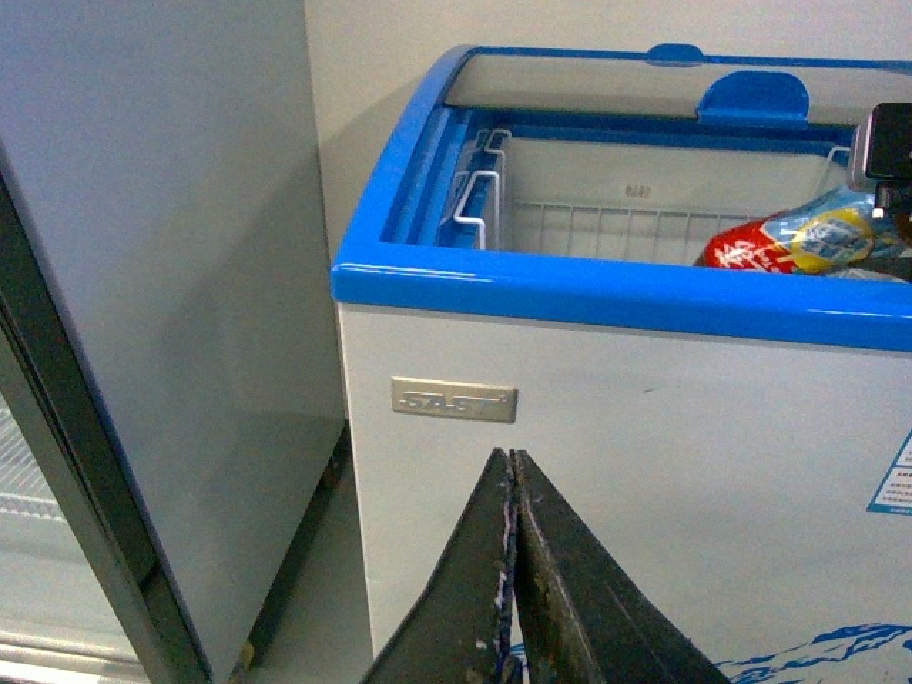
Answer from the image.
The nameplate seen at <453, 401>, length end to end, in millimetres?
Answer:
68 millimetres, roughly.
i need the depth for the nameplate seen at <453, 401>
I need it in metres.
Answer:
That's 0.311 metres.
